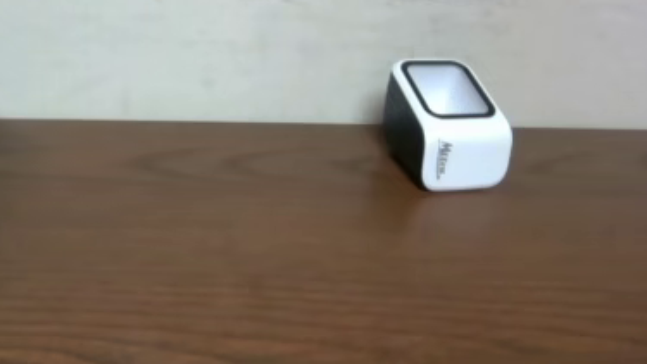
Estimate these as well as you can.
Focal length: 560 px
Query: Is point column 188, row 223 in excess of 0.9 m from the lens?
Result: no
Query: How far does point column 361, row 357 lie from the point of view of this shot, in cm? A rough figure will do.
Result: 33 cm
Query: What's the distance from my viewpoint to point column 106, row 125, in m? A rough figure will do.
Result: 0.56 m
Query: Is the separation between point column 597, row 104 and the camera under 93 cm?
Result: yes
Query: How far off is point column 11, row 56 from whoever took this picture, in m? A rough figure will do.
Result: 0.53 m
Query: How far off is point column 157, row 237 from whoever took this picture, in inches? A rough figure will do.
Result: 16 in
